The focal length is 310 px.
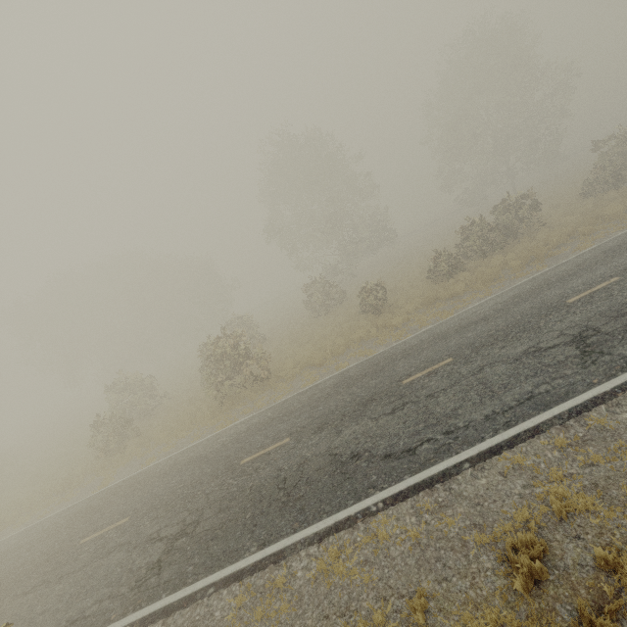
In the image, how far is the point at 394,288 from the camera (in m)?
22.5

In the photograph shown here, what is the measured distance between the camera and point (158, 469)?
12.9 metres

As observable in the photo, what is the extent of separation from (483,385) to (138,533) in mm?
10640

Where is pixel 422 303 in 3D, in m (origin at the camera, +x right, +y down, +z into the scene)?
(6.24, -0.59, 17.91)

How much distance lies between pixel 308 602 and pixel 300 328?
2057 centimetres

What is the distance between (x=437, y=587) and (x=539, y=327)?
773 cm

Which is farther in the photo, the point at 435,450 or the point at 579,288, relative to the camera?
the point at 579,288

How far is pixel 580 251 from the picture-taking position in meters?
14.0

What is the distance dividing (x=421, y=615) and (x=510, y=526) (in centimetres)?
195

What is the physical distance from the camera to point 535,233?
19.5 m

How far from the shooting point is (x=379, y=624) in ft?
15.1

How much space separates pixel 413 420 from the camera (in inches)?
322

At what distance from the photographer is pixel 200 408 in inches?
749

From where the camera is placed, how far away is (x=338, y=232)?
32500 millimetres

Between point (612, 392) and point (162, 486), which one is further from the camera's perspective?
point (162, 486)

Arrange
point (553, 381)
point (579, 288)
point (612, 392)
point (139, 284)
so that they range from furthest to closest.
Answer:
point (139, 284), point (579, 288), point (553, 381), point (612, 392)

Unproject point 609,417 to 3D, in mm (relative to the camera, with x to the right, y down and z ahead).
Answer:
(5646, 1988, 5973)

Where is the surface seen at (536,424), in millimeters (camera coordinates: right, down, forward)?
(4582, 2286, 6445)

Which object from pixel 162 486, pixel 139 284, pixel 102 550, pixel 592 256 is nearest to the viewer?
pixel 102 550

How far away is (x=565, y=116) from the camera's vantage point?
31969 mm

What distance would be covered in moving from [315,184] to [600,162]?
22972mm

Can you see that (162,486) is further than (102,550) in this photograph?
Yes
